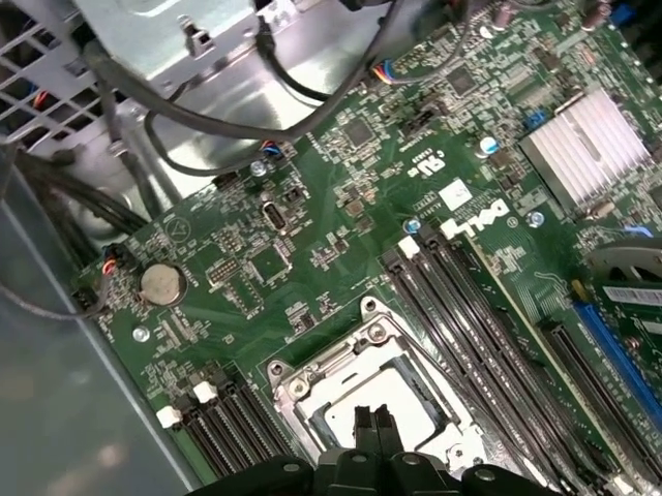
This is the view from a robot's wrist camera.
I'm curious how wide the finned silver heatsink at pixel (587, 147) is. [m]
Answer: About 0.047 metres.
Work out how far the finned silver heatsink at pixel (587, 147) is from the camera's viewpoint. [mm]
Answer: About 193 millimetres.
